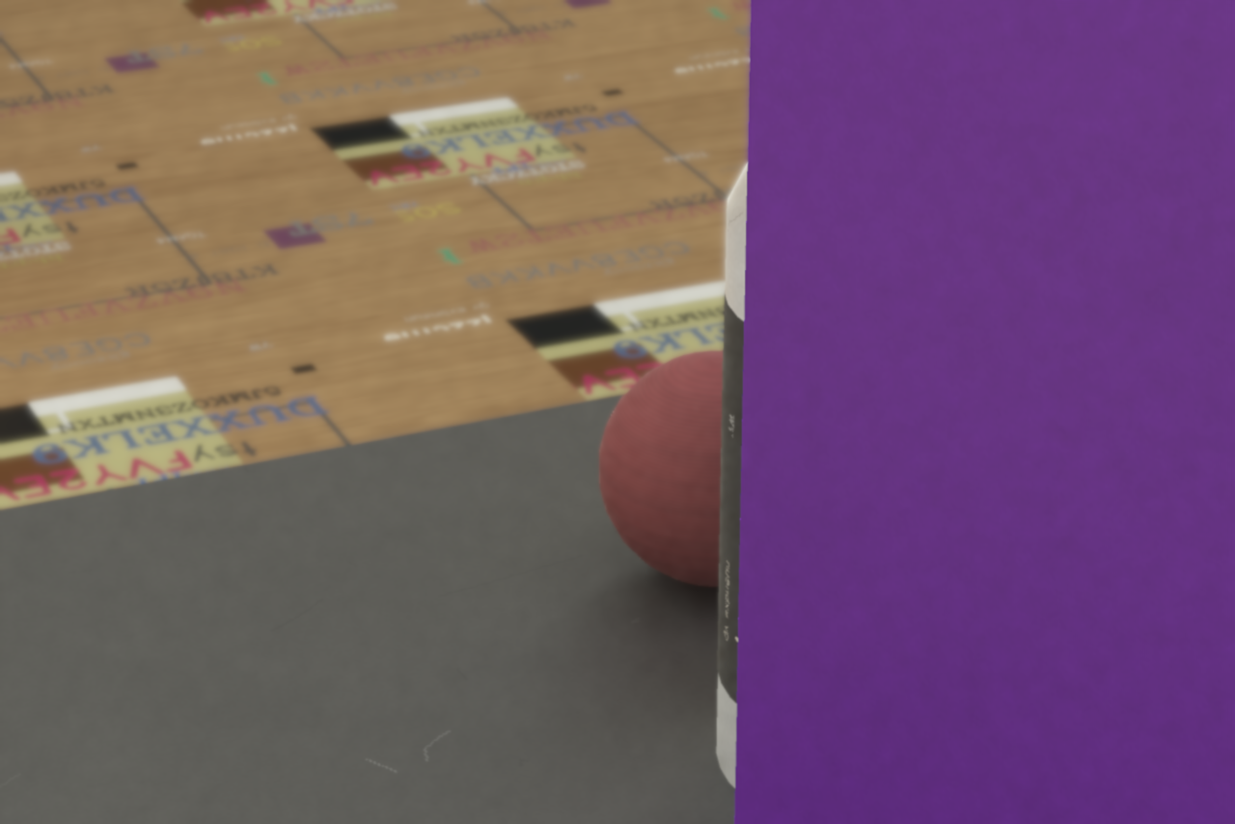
(1) How much distance separates the camera from the spot at (x=781, y=29), in cm? Number only.
Solution: 41.3
(2) I'd like the distance from the camera to the spot at (x=873, y=525). Use cm. Number only.
Solution: 43.0
(3) Estimate the distance between the camera and the spot at (x=236, y=234). Use cm. Number only.
Solution: 257.9
(4) The spot at (x=918, y=272) vs the spot at (x=194, y=729): is the first one farther from the camera? Answer yes or no.
Solution: No
